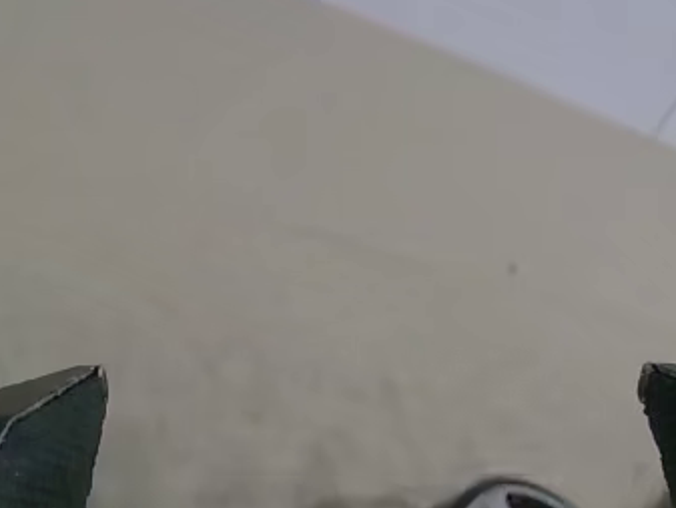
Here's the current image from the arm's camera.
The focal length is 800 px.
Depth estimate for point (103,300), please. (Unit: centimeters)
It's about 25.1 cm away.
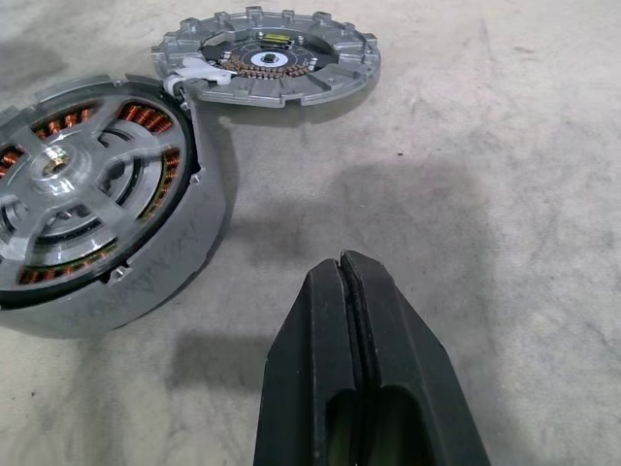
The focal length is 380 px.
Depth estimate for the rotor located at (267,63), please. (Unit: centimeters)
It's about 16.3 cm away.
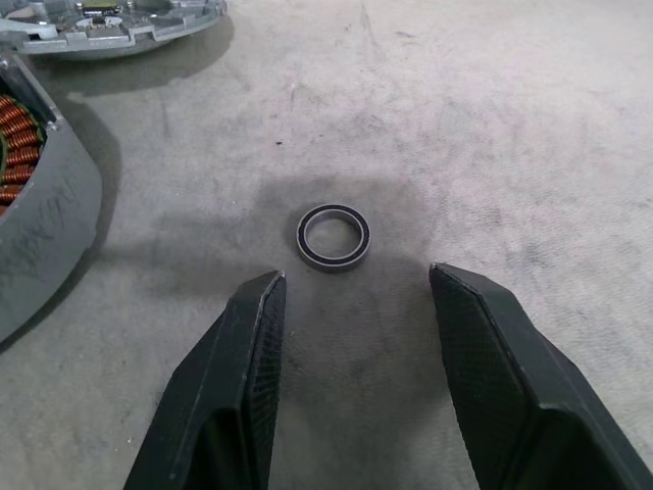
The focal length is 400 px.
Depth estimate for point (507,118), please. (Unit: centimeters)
It's about 14.1 cm away.
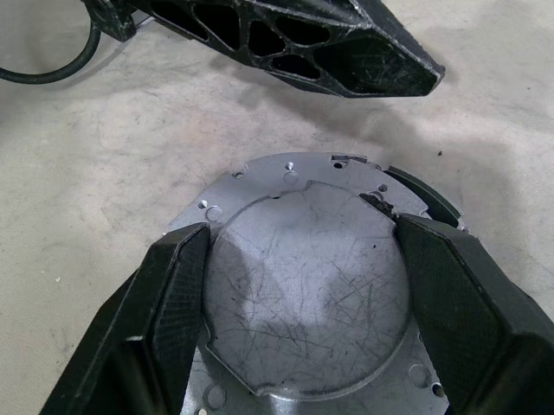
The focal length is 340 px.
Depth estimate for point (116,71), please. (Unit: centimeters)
It's about 18.8 cm away.
